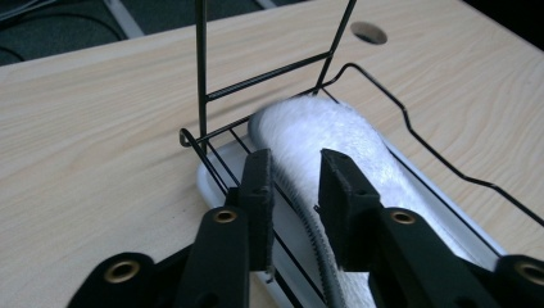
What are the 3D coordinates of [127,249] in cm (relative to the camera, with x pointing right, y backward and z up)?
(-8.3, -16.1, -5.6)

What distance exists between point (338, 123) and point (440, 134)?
15.4 cm

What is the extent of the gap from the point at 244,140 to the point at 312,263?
3.53 inches

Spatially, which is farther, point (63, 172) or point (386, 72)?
point (386, 72)

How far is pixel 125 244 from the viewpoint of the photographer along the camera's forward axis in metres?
0.162

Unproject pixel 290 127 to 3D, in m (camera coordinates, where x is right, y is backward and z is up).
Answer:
(0.012, -0.171, 0.016)

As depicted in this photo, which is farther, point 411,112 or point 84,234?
point 411,112

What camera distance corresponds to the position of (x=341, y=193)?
0.263 feet

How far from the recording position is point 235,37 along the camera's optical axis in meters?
0.291

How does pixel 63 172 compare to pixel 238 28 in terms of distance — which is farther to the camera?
pixel 238 28

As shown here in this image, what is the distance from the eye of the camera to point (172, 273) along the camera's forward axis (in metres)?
0.063

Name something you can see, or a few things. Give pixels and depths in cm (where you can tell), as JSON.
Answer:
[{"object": "slipper", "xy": [327, 128]}, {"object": "white tray", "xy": [204, 180], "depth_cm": 16.7}]

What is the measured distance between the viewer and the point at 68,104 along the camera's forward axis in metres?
0.207

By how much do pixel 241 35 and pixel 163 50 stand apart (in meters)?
0.084

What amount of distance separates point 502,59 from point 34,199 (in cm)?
53.1

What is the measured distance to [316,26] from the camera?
0.334 m

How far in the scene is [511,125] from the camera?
300 mm

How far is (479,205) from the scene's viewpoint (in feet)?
0.748
